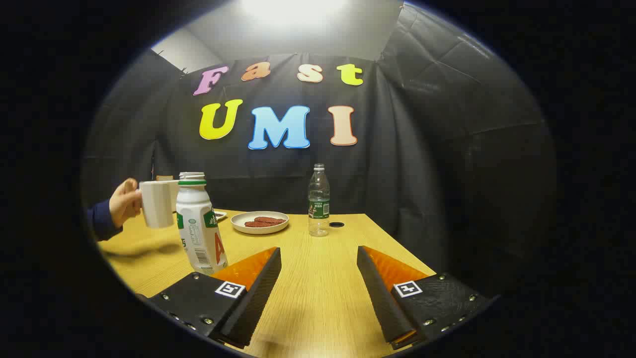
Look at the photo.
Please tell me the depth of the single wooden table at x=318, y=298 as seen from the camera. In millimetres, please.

Approximately 173 mm.

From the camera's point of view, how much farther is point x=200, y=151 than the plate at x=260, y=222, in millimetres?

Approximately 351 mm.

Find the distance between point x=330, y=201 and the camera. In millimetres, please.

Approximately 935 mm.

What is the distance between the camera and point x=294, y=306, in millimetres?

Approximately 153 mm.

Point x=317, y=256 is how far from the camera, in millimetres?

Approximately 320 mm.

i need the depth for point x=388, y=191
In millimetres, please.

Approximately 856 mm.

